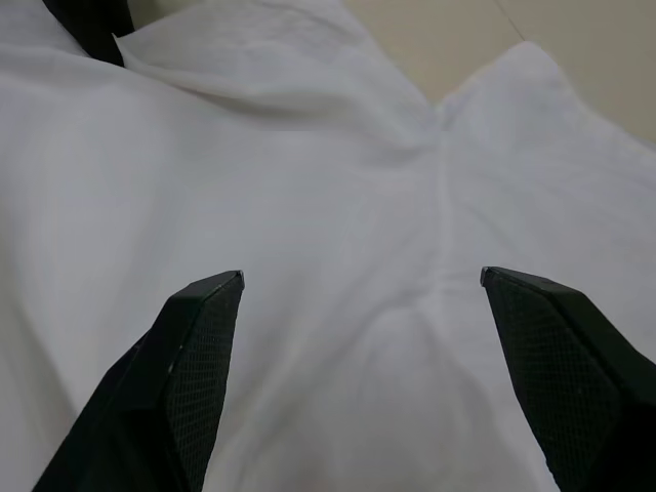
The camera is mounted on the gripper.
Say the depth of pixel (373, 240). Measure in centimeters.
20.0
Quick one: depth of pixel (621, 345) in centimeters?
6.3
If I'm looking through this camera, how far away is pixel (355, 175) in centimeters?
21.4
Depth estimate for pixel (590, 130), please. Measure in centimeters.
27.4
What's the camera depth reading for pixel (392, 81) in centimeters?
24.8
